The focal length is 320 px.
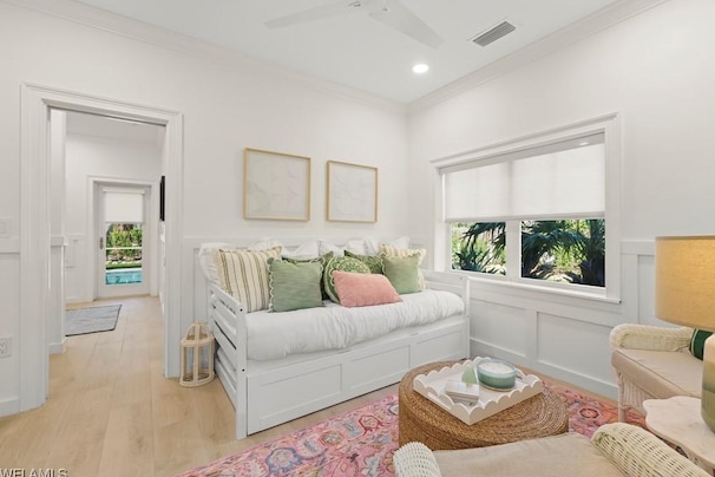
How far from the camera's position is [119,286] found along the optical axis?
221 inches

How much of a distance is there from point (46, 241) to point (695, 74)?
4215 mm

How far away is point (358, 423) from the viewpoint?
6.32ft

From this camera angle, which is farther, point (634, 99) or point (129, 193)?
point (129, 193)

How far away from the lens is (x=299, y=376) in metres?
1.99

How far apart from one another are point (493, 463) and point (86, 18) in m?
3.38

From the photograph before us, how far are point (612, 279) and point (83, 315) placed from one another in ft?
18.9

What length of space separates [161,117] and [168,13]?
0.71m

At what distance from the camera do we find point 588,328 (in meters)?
2.36

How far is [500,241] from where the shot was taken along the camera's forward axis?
10.1ft

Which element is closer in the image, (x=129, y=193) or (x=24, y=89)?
(x=24, y=89)

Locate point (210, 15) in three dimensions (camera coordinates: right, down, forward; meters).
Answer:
(-1.05, -1.59, 2.33)

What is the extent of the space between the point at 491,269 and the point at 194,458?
2736mm

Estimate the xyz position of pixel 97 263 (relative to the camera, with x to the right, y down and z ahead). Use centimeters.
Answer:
(-427, 41, 542)

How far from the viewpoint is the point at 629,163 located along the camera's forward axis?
2137 mm

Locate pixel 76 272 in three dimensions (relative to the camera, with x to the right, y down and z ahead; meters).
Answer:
(-4.33, 0.52, 5.09)

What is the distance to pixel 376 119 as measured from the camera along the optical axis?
3641 mm

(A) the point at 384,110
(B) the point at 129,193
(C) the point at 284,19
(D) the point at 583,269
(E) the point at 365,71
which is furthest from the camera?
(B) the point at 129,193

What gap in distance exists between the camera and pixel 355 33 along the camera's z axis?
249 centimetres

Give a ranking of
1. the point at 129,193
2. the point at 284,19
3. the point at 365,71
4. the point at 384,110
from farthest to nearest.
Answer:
the point at 129,193, the point at 384,110, the point at 365,71, the point at 284,19

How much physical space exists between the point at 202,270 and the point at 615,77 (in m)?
3.35

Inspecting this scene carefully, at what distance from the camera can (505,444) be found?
109 cm

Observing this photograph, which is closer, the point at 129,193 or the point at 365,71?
the point at 365,71
